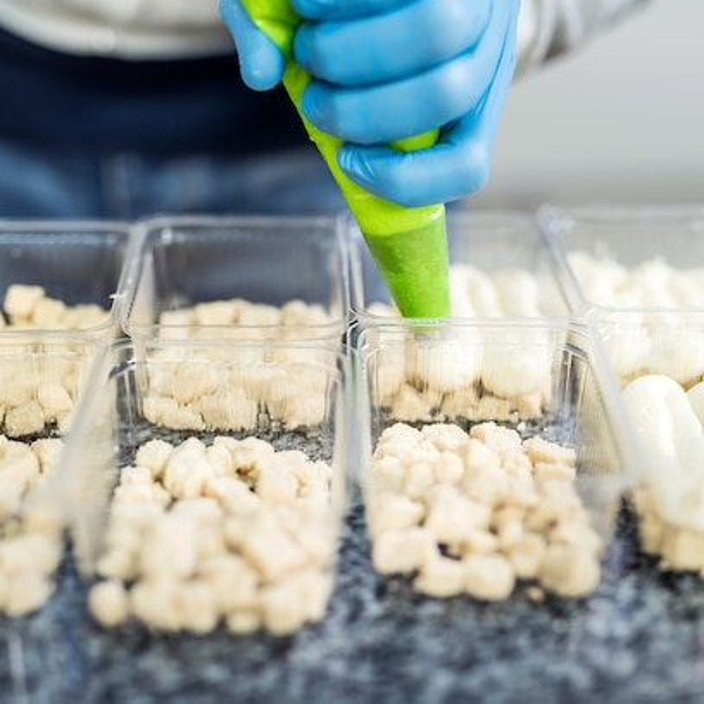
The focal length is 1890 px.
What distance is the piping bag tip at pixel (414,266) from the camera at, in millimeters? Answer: ~842 mm
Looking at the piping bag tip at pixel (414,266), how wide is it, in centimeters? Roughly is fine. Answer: ~3 cm
